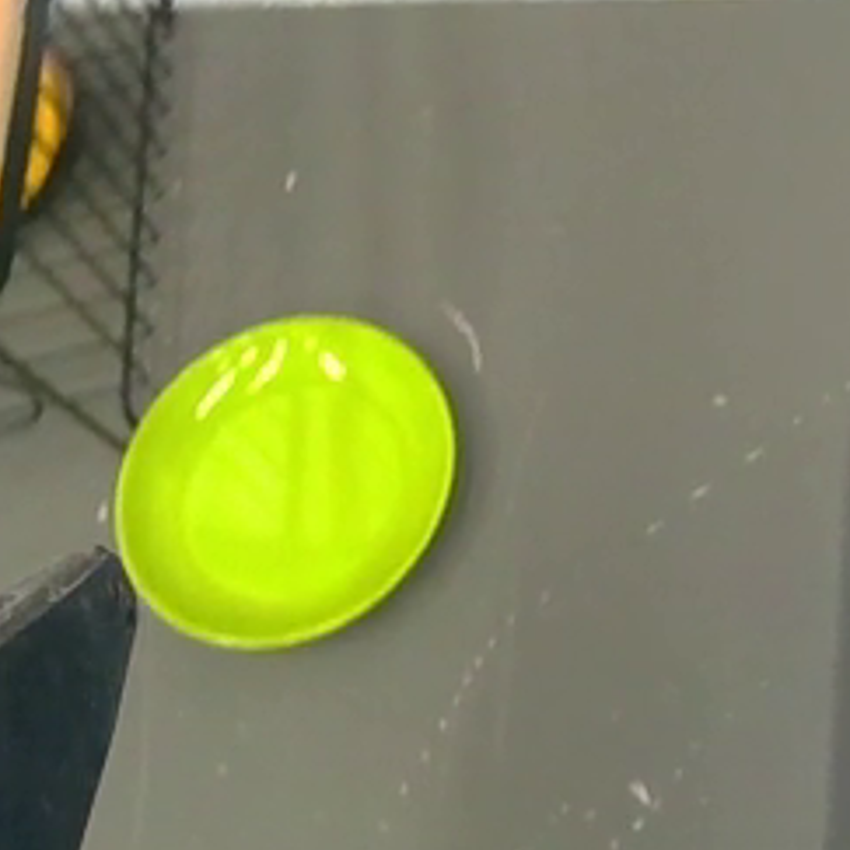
**If this image were projected onto a see-through screen, is the round lime-green plate at column 285, row 477 on the right or left for viewers on the projector's side?**
left

**Assuming grippers parked at each side edge of the image and the closer one picks things up, will the right gripper pick up the round lime-green plate at column 285, row 477?**
no

